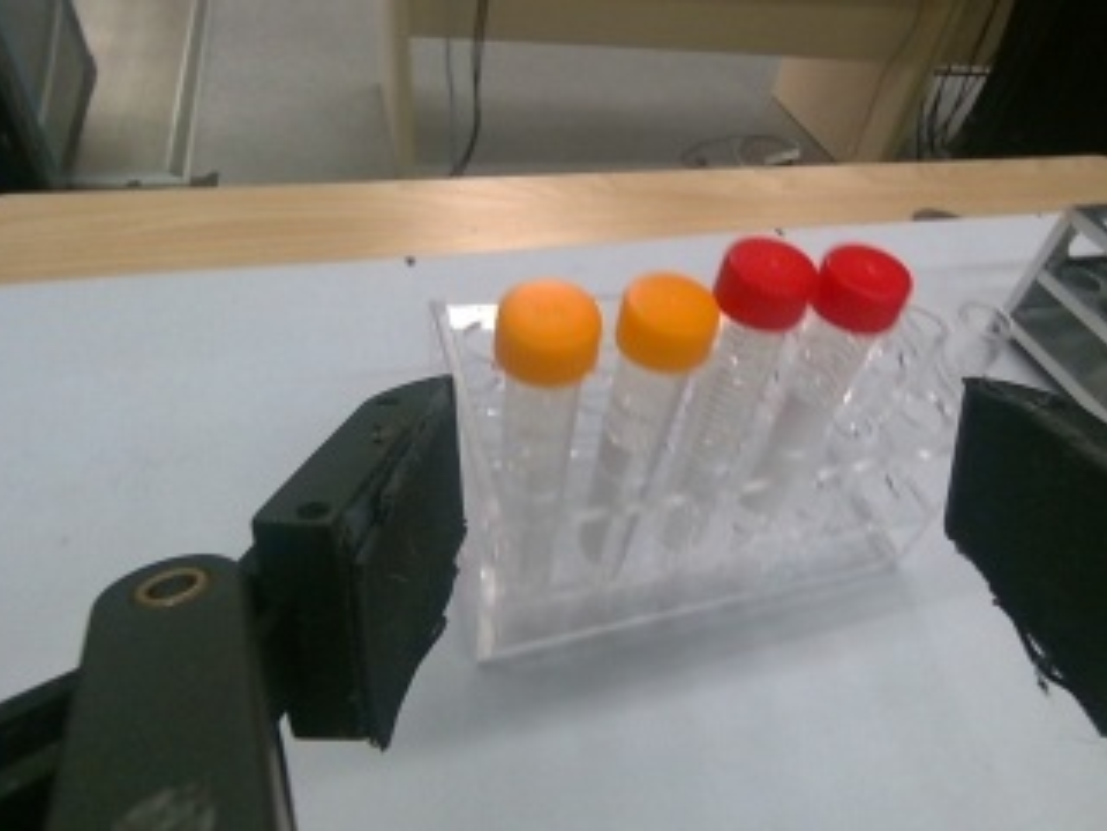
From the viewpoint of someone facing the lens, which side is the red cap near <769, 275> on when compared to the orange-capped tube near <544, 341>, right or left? Left
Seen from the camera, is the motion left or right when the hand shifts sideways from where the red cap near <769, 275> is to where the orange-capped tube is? Left
